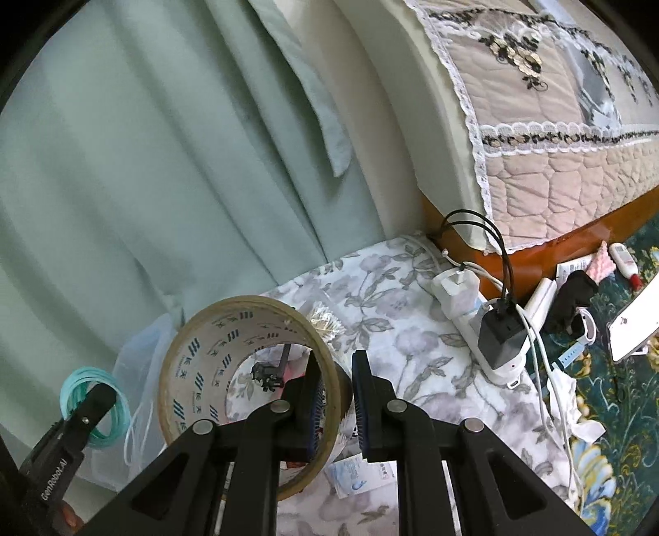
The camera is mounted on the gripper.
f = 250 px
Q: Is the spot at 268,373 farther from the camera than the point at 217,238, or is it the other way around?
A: I'd go with the point at 217,238.
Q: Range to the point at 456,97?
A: Around 16.8 centimetres.
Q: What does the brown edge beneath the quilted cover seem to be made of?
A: Wood
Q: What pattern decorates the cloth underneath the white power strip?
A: Grey flowers and leaves
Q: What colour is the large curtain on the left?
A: Pale green
